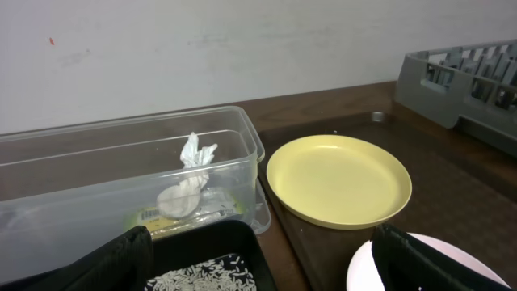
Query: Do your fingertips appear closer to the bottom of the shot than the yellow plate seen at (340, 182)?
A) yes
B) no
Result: A
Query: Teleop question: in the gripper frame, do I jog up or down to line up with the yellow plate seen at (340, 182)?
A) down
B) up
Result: A
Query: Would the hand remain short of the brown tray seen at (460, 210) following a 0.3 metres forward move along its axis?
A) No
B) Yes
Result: A
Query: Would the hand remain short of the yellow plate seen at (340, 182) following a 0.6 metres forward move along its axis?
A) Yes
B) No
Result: B
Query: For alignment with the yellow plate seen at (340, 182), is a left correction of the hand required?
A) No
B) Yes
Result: A
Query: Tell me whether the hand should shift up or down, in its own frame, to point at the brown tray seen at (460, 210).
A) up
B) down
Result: B
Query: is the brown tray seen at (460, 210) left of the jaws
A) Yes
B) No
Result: B
